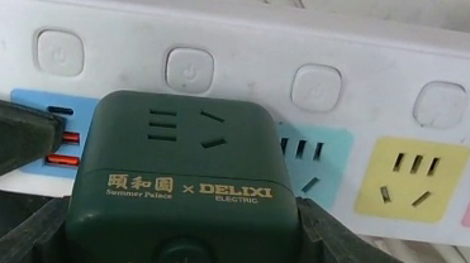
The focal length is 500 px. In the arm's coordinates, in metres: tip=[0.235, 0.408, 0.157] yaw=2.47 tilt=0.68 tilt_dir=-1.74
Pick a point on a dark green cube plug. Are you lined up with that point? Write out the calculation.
Dark green cube plug: at (184, 230)
Spot straight below the gripper: (188, 207)
Error right in the image ≈ 0.013 m
Error up in the image ≈ 0.009 m (as if seen from straight overhead; perspective puts the point's pixel below the landing spot)
Image right, in the arm's axes = (cos(yaw), sin(yaw)) = (cos(2.47), sin(2.47)) = (-0.783, 0.622)
Image up, in the arm's axes = (-sin(yaw), cos(yaw)) = (-0.622, -0.783)
Move = error right × image right + error up × image up = 0.013 × (-0.783, 0.622) + 0.009 × (-0.622, -0.783) = (-0.016, 0.001) m
Goal = tip + move = (0.235, 0.408) + (-0.016, 0.001) = (0.219, 0.409) m
Distance to move = √((-0.016)² + 0.001²) = 0.016 m
Lined up (within 0.02 m)? 0.016 < 0.02, so yes
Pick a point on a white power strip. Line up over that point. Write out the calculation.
White power strip: at (431, 135)
Spot straight below the gripper: (188, 207)
Error right in the image ≈ 0.068 m
Error up in the image ≈ 0.013 m
Image right, in the arm's axes = (cos(yaw), sin(yaw)) = (cos(2.47), sin(2.47)) = (-0.783, 0.622)
Image up, in the arm's axes = (-sin(yaw), cos(yaw)) = (-0.622, -0.783)
Move = error right × image right + error up × image up = 0.068 × (-0.783, 0.622) + 0.013 × (-0.622, -0.783) = (-0.061, 0.032) m
Goal = tip + move = (0.235, 0.408) + (-0.061, 0.032) = (0.174, 0.440) m
Distance to move = √((-0.061)² + 0.032²) = 0.069 m
Lined up already (within 0.02 m)? 0.069 ≥ 0.02, so no
